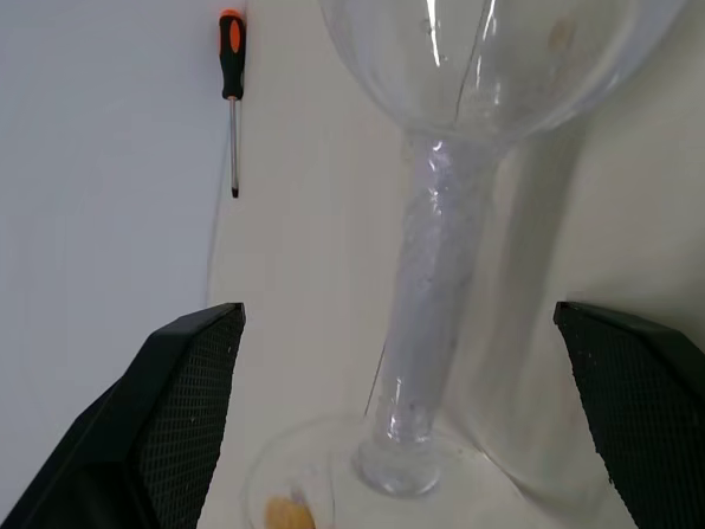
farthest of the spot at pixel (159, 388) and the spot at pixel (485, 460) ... the spot at pixel (485, 460)
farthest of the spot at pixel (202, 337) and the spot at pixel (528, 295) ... the spot at pixel (528, 295)
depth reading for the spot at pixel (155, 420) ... 5.9 cm
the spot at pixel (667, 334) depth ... 7.7 cm
